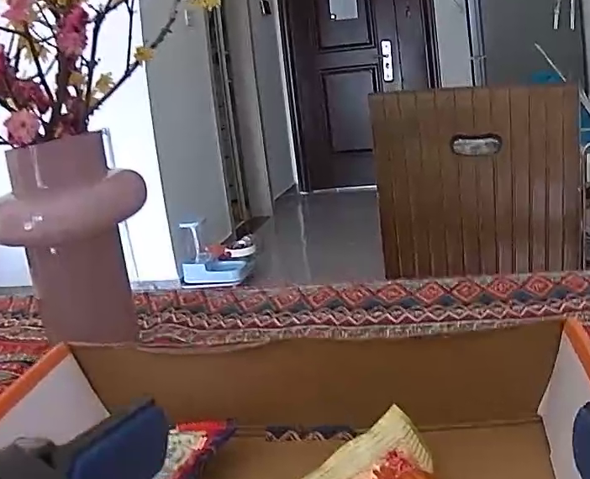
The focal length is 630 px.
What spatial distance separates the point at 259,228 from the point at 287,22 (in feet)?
5.616

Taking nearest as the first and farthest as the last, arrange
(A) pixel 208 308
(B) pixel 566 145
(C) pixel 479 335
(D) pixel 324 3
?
(C) pixel 479 335 → (A) pixel 208 308 → (B) pixel 566 145 → (D) pixel 324 3

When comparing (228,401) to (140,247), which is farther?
(140,247)

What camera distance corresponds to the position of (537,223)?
3.581 feet

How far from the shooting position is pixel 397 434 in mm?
331

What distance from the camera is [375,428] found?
0.344 meters

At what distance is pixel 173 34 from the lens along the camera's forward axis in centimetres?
302.0

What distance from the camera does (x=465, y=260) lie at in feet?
3.775

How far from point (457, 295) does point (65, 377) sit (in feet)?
1.202

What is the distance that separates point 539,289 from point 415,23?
425.8 cm

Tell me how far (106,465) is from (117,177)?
1.437 ft

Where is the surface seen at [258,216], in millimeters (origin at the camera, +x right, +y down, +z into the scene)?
(-235, -147, 4000)

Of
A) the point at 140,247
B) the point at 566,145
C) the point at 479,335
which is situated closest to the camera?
the point at 479,335

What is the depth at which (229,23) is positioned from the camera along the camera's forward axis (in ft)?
12.512

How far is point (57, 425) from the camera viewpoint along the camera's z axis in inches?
14.24

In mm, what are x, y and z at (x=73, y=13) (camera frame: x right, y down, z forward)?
(-170, -169, 430)

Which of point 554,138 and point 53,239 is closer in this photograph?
point 53,239

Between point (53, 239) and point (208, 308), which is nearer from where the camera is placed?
point (53, 239)

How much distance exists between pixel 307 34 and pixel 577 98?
12.588ft

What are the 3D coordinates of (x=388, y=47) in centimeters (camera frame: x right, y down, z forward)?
(68.2, -145.1, 453.0)

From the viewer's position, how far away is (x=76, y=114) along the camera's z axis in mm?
502

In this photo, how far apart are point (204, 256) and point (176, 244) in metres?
0.155

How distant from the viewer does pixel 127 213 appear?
0.511m
